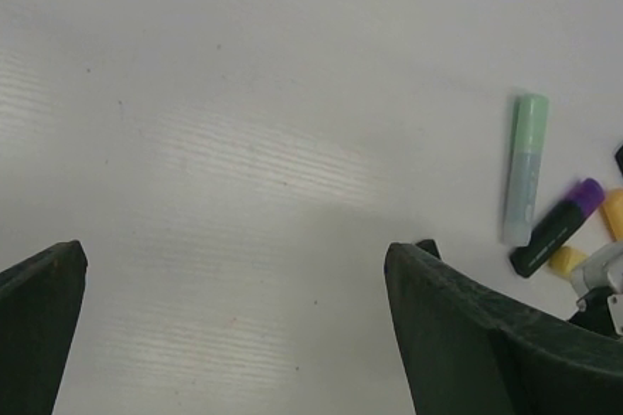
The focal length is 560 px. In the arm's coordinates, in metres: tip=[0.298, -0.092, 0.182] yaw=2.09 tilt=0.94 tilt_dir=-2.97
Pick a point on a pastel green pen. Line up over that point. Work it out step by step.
Pastel green pen: pixel (530, 105)
Spot straight below the gripper: (113, 215)
Gap right in the image ≈ 0.309 m
Gap up in the image ≈ 0.075 m
Image right, in the arm's axes = (cos(yaw), sin(yaw)) = (cos(2.09), sin(2.09)) = (-0.496, 0.868)
Image up, in the arm's axes = (-sin(yaw), cos(yaw)) = (-0.868, -0.496)
Move = gap right × image right + gap up × image up = 0.309 × (-0.496, 0.868) + 0.075 × (-0.868, -0.496) = (-0.218, 0.231) m
Target = tip + move = (0.298, -0.092) + (-0.218, 0.231) = (0.080, 0.139) m
Length of the move = √((-0.218)² + 0.231²) = 0.318 m
Lined up before the move (within 0.02 m)? 0.318 ≥ 0.02, so no
